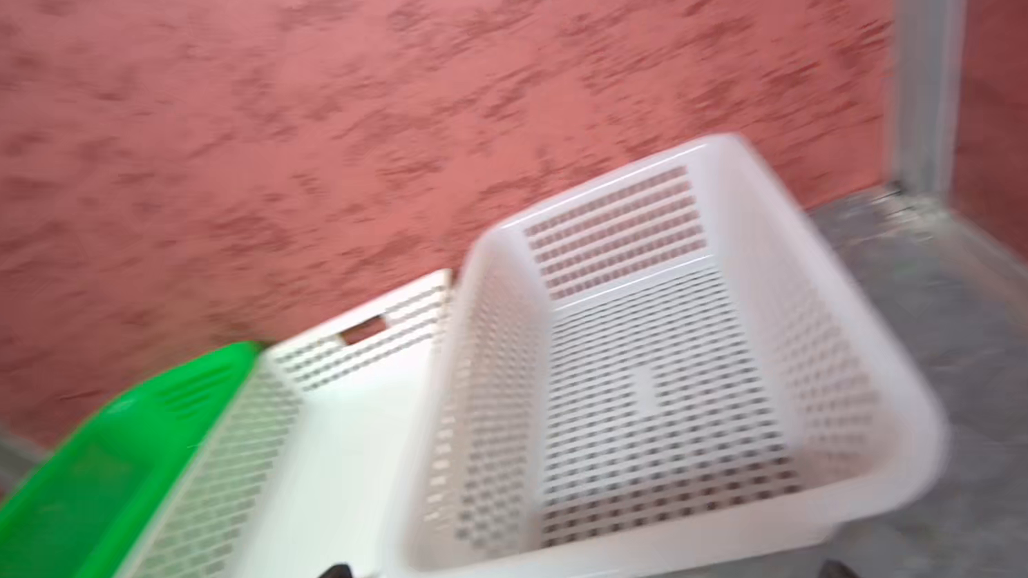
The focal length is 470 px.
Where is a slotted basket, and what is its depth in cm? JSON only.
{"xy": [679, 404], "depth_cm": 35.5}
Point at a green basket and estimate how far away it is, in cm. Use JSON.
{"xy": [131, 453], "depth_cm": 58.9}
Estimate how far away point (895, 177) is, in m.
0.473
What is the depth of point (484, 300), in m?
0.414
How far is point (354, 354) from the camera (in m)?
0.550
